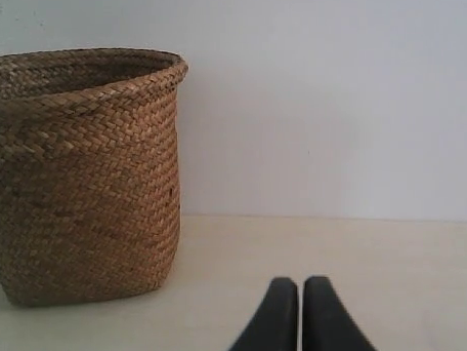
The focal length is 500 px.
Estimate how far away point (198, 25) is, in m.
0.615
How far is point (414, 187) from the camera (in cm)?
69.8
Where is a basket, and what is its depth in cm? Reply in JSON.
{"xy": [83, 198], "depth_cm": 47.0}
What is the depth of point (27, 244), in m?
0.479
